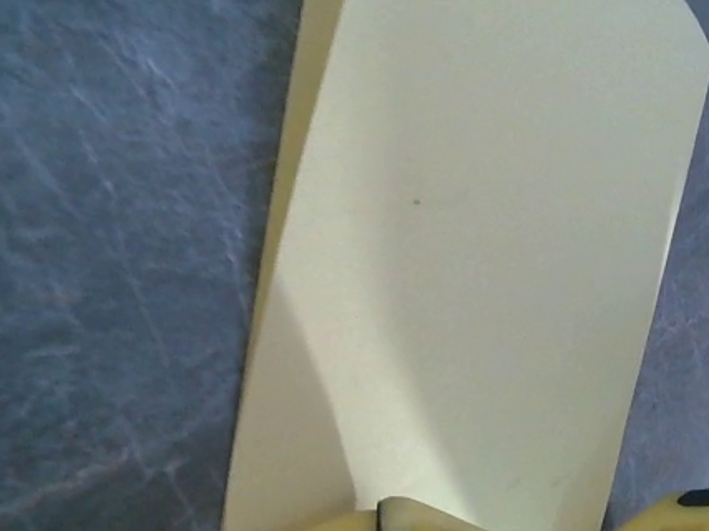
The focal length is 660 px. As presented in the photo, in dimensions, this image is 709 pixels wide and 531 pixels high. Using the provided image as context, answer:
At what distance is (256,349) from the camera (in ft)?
0.26

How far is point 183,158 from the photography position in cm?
7.3

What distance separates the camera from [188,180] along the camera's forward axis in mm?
73

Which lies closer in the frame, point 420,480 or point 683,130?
point 420,480

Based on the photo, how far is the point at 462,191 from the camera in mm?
105

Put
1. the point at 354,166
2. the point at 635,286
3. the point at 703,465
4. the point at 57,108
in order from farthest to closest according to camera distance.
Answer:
1. the point at 703,465
2. the point at 635,286
3. the point at 354,166
4. the point at 57,108

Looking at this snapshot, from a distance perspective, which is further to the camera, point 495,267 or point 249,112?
point 495,267

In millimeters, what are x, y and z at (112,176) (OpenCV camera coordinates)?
(-25, -9, 67)

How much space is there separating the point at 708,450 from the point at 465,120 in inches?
5.82

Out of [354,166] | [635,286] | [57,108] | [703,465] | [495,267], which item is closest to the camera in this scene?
[57,108]

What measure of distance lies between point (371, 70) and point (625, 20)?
0.247ft

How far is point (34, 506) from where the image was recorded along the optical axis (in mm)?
64

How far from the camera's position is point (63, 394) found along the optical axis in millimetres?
65

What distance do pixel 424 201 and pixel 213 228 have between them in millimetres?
36

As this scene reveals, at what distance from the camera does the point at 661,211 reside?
0.15 metres

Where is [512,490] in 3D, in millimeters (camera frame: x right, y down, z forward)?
(29, 42, 118)

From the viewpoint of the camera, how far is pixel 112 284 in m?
0.07

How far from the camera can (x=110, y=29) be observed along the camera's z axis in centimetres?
6.6

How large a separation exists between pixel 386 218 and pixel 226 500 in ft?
0.14

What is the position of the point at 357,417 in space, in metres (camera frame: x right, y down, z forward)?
(0.001, 0.022, 0.092)

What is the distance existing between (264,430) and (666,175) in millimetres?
121

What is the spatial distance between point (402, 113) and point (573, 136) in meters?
0.05

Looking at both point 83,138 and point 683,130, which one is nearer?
point 83,138
